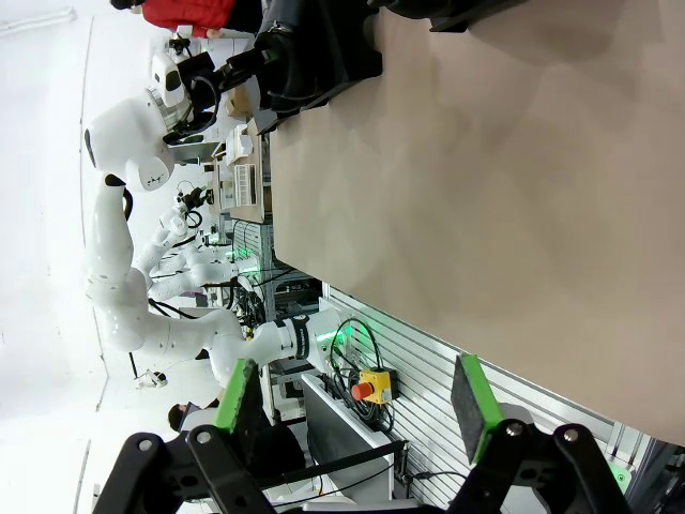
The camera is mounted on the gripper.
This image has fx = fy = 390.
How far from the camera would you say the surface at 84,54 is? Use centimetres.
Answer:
I'd say 413.7 centimetres.
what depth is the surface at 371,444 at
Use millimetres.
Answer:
The camera is 932 millimetres from the surface at 371,444.
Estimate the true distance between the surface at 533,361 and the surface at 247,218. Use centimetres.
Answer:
Somewhere around 212.3 centimetres.
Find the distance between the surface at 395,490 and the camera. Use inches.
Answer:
About 33.4 inches.
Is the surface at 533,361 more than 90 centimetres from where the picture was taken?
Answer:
no
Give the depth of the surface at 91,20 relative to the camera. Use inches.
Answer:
The depth is 160.9 inches.
